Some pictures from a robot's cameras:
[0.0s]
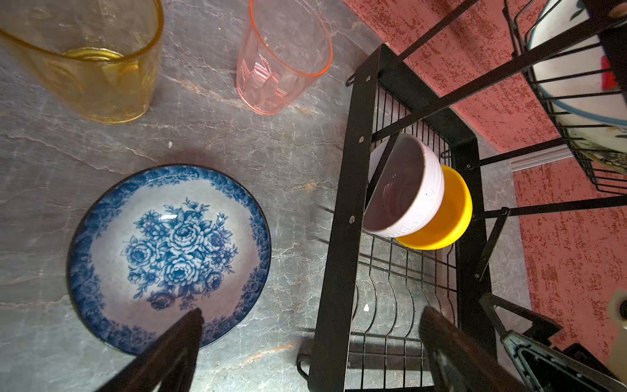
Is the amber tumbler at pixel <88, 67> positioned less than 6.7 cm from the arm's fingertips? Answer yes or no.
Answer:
No
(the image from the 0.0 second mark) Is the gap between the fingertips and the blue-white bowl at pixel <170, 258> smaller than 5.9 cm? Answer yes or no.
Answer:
No
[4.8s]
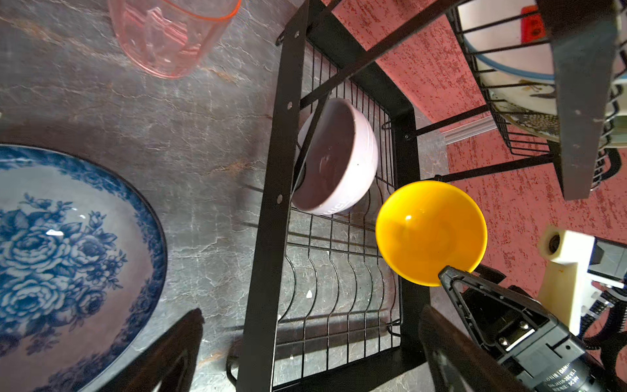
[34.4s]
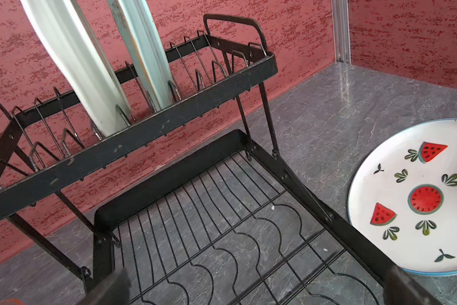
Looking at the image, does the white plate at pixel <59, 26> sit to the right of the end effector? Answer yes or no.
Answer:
No
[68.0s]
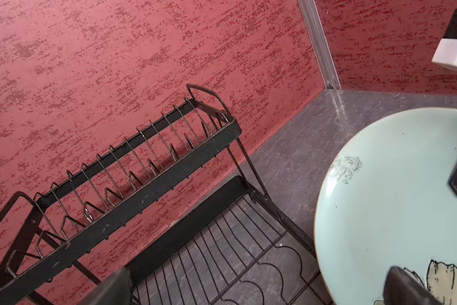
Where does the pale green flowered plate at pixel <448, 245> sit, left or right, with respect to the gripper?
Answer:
Right
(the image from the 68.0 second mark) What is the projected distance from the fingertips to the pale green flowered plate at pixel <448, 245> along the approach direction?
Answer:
8.2 cm
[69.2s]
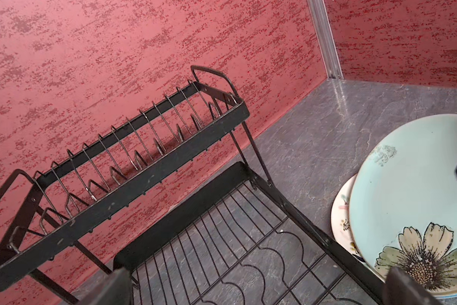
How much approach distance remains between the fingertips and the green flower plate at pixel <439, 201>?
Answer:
16.5 cm
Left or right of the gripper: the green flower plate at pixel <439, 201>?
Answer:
Right
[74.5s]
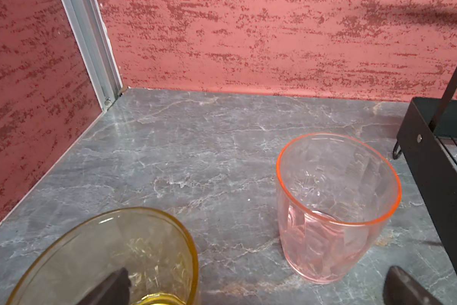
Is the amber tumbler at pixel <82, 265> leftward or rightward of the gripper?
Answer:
Left
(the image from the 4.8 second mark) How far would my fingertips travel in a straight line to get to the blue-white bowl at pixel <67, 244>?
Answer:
16.6 cm
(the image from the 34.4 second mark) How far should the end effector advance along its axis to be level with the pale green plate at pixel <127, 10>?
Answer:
13.6 cm
